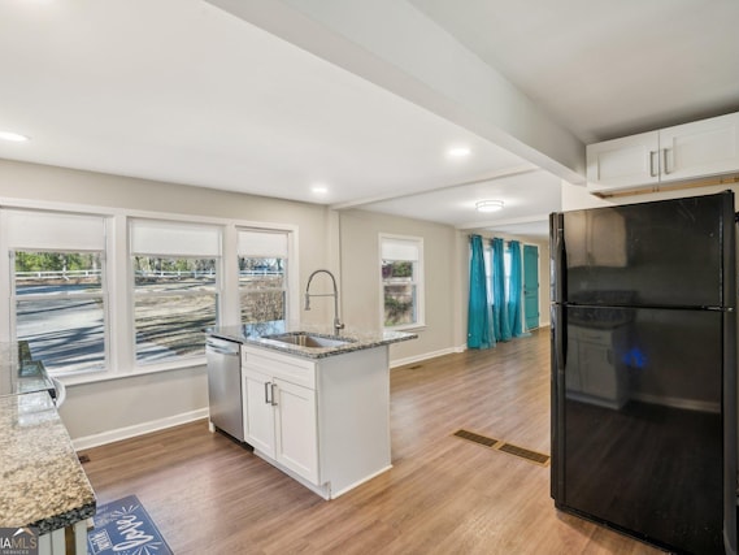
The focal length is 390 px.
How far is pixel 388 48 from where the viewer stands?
1231 millimetres

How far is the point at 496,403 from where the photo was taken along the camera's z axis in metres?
4.18

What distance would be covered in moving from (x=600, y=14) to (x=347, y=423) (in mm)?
2412

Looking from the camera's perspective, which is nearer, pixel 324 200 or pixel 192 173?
pixel 192 173

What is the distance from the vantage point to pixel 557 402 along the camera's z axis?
2.19m

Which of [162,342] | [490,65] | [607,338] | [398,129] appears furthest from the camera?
[162,342]

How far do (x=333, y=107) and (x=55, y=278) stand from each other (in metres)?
2.81

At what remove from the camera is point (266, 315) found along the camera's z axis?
4557mm

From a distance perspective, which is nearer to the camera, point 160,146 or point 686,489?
point 686,489

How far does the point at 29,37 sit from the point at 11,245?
7.17ft

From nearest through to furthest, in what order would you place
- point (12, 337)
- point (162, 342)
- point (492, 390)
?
point (12, 337) < point (162, 342) < point (492, 390)

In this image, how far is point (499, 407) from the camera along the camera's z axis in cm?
406

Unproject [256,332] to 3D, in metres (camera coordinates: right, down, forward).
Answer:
(-0.96, 0.47, 3.36)

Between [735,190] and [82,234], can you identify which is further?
[82,234]

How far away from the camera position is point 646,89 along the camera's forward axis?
1932 mm

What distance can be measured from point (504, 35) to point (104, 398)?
12.8ft

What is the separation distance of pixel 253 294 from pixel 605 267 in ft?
11.5

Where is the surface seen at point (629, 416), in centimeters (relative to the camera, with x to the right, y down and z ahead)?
(130, 70, 197)

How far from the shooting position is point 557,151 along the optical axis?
2.22 metres

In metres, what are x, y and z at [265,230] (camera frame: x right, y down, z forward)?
(-1.19, -0.54, 4.50)

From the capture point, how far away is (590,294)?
2063mm

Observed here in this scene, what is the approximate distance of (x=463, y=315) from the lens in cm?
700

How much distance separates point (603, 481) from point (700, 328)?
3.06ft
